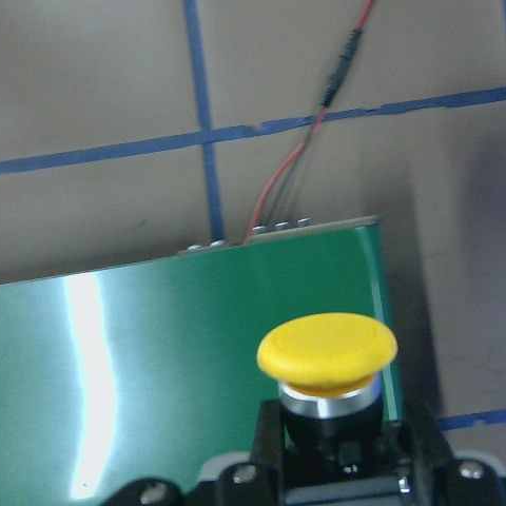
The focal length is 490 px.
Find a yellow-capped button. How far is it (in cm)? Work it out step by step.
Pixel: (329, 353)
Opposite edges: (257, 354), (394, 354)
Size in the image = 394 - 257 = 137 px
True size ~ 4.1 cm
Distance from the camera = focal length * true size / size in the image = 490 * 4.1 / 137 = 14.7 cm
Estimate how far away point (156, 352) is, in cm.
30.2
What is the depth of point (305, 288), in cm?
30.0
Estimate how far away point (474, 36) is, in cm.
36.2
